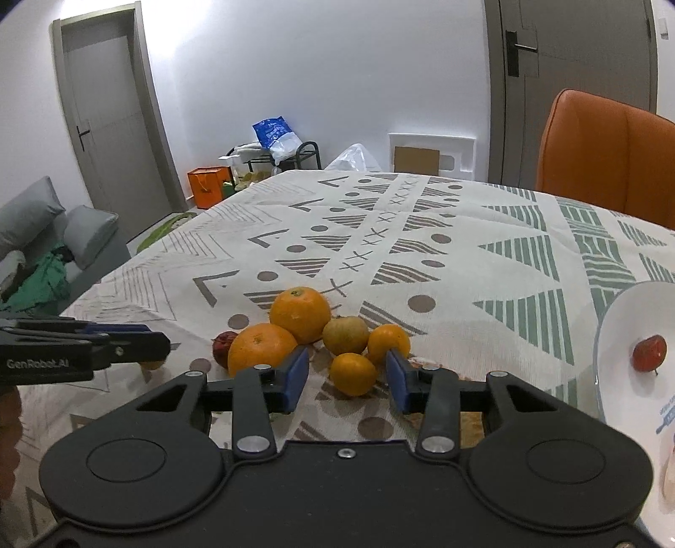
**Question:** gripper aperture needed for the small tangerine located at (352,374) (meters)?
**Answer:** 0.027 meters

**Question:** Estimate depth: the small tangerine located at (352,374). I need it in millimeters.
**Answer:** 164 millimeters

